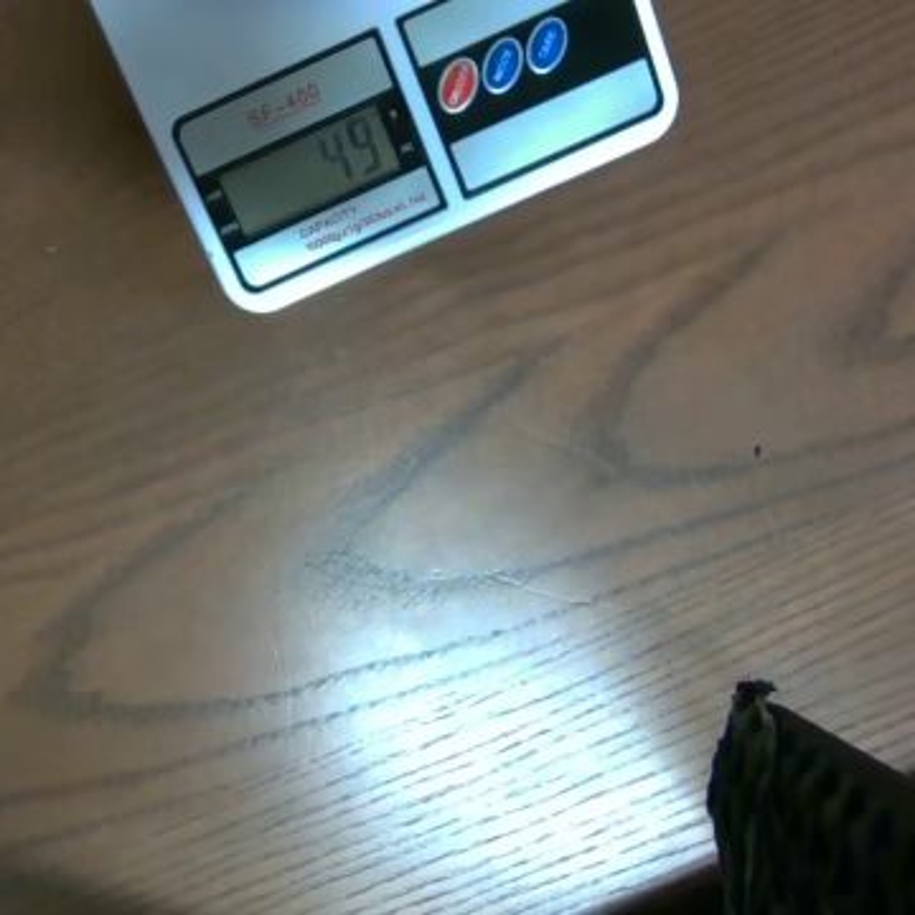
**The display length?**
2.0 inches

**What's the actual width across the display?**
0.8 inches

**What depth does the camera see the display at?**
9.8 inches

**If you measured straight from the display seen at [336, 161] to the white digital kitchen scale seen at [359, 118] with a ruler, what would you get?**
0.6 inches

